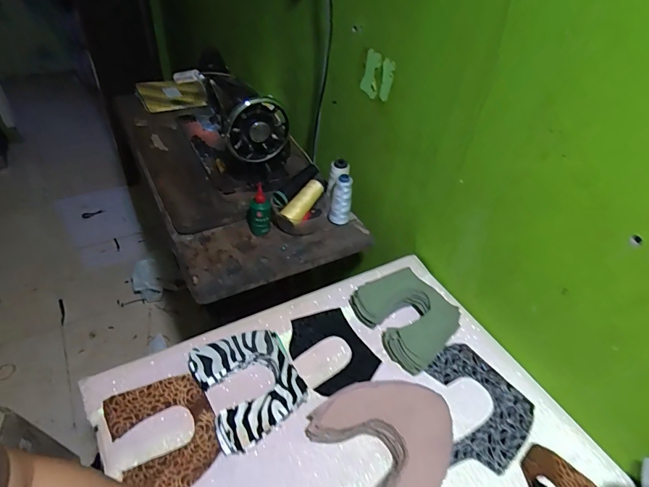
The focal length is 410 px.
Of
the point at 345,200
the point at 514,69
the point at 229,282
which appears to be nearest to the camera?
the point at 514,69

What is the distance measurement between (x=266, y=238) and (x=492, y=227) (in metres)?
0.434

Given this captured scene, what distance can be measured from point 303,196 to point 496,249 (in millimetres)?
381

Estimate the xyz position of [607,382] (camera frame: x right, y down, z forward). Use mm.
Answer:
(377, 185, 546)

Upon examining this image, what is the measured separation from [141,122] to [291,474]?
0.921m

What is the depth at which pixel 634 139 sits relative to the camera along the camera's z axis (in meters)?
0.447

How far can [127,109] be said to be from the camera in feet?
3.716

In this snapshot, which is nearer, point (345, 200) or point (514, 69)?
point (514, 69)

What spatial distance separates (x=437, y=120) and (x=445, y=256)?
24.8cm

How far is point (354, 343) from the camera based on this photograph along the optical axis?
675 mm

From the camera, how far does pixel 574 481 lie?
0.541 meters

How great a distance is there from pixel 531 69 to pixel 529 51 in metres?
0.023

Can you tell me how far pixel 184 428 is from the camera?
0.560 m

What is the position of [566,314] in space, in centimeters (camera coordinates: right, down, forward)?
(33.7, 10.0, 57.3)

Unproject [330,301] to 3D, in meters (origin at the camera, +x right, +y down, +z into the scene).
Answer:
(0.011, 0.100, 0.714)

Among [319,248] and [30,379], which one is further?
[30,379]

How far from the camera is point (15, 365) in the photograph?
52.97 inches

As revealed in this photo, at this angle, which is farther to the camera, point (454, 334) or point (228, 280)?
point (228, 280)

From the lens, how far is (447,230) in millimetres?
755

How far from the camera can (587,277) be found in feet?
1.744

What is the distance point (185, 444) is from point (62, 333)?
1151 millimetres

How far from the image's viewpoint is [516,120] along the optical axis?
22.14 inches

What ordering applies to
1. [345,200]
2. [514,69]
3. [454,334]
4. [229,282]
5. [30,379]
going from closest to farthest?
[514,69], [454,334], [229,282], [345,200], [30,379]
